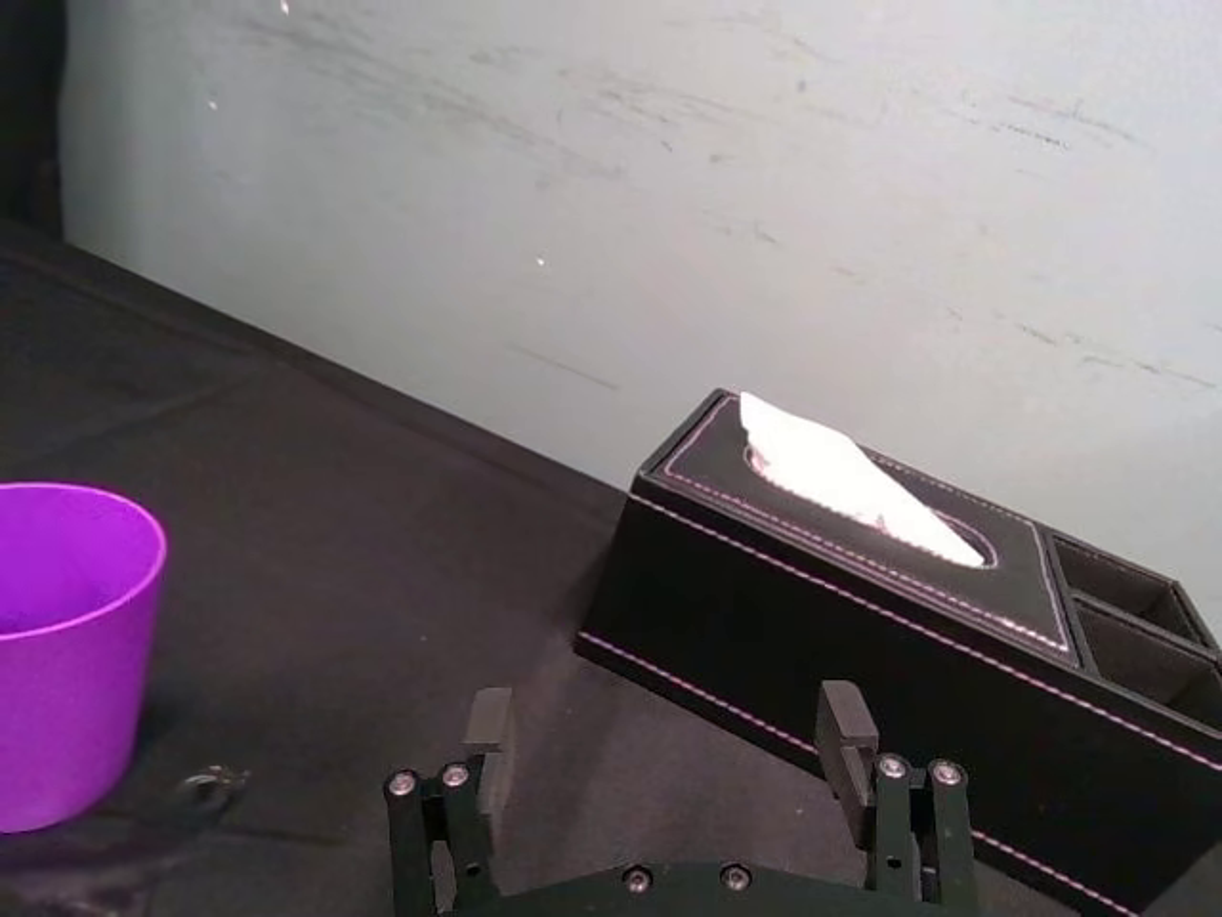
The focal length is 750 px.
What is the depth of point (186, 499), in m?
0.34
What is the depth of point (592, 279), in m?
0.69
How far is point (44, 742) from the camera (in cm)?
18.8
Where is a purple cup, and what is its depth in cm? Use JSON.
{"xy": [83, 553], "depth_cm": 22.1}
